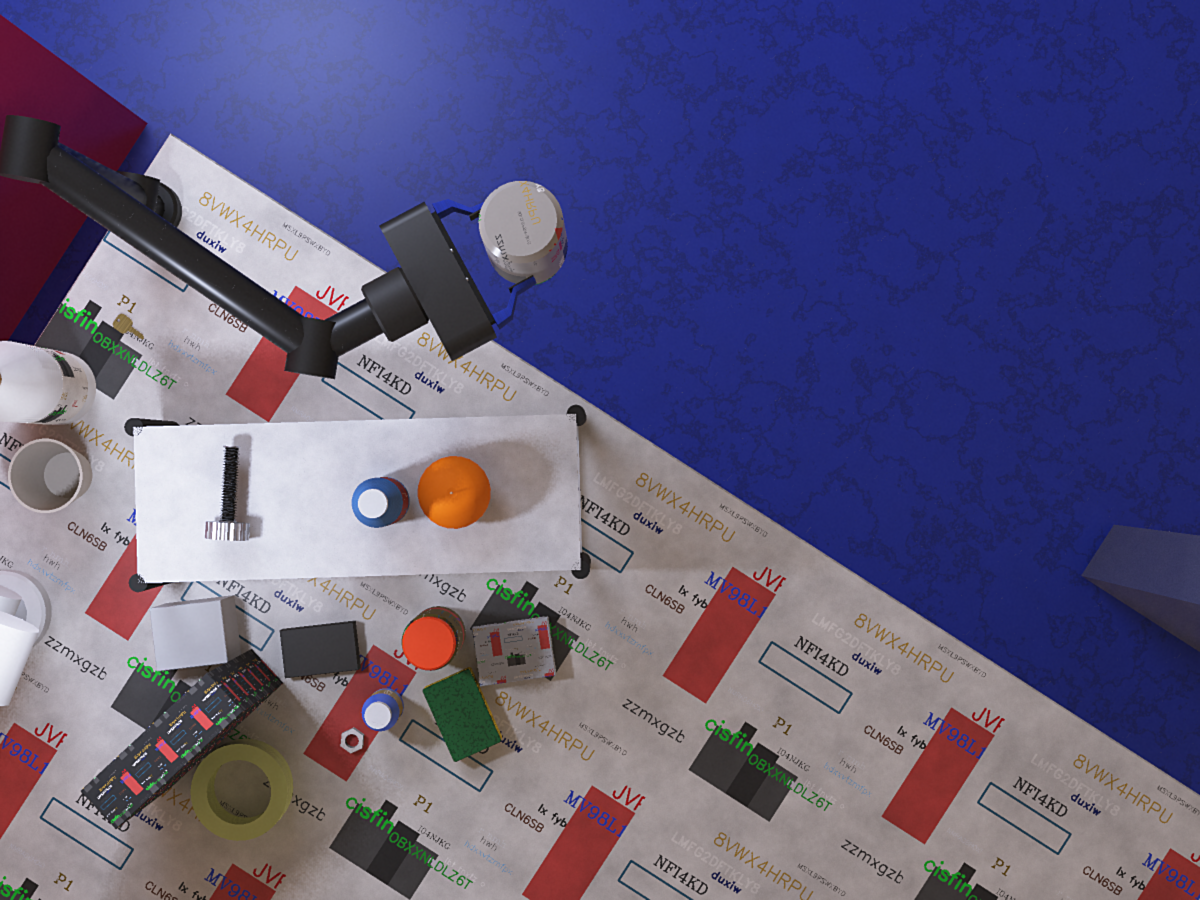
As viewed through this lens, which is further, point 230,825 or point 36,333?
point 36,333

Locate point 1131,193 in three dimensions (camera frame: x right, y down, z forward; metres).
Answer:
(0.855, -0.413, 3.381)

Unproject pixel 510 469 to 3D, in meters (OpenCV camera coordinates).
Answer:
(-0.099, 0.021, 2.315)

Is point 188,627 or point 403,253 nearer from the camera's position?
point 403,253

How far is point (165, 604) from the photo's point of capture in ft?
8.156

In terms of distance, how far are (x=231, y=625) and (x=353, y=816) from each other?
0.899 ft

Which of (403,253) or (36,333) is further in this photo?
(36,333)

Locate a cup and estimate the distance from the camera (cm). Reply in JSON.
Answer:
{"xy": [48, 475], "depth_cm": 251.9}

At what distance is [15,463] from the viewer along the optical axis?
2.429 m

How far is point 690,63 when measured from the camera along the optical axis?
338.3 centimetres

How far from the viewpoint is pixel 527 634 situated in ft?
8.186

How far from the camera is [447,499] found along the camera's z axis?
2242mm

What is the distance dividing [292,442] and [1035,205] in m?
1.538

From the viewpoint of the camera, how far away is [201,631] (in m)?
2.429

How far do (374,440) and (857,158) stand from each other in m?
1.337

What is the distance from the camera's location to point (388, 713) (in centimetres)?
242.7

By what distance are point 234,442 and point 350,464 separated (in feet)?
0.427

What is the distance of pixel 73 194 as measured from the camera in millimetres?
2043
